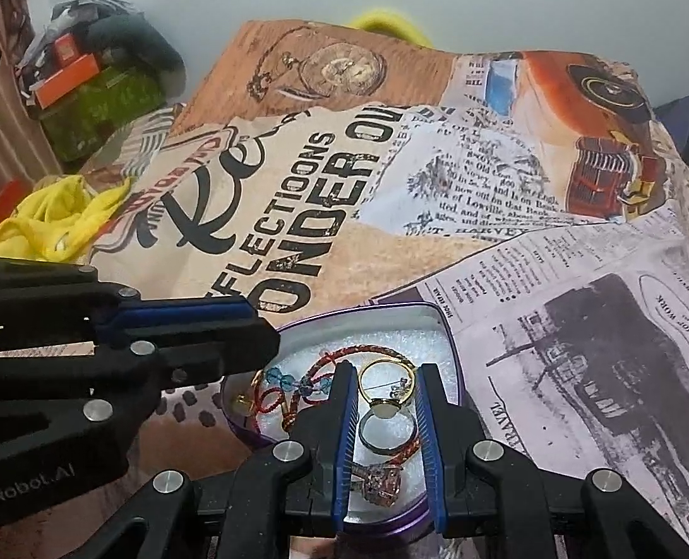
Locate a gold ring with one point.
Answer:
(385, 379)

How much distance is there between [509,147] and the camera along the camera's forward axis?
1.005 ft

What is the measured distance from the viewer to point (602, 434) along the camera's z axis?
12.8cm

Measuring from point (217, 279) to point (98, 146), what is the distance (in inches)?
50.28

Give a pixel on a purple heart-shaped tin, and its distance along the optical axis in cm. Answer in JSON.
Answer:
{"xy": [385, 521], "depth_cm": 10.3}

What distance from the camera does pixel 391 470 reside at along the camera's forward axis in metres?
0.122

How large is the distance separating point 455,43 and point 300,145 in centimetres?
113.3

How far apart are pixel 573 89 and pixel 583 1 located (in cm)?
82.4

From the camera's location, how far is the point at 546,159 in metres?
0.301

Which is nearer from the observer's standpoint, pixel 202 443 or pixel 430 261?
pixel 202 443

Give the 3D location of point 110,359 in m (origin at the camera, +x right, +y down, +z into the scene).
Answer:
(-0.060, 0.020, 0.085)

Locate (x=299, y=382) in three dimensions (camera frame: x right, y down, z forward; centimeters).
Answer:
(-2.0, 4.4, 16.4)

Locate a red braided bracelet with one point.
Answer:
(366, 353)

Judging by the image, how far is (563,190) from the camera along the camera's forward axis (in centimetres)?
27.7

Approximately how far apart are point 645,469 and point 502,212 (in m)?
0.201

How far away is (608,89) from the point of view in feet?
1.499

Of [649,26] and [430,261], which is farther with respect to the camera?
[649,26]

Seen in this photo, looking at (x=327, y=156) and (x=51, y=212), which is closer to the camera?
(x=327, y=156)

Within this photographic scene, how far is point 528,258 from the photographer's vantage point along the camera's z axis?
0.209 meters

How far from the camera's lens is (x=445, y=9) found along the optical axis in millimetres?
1043
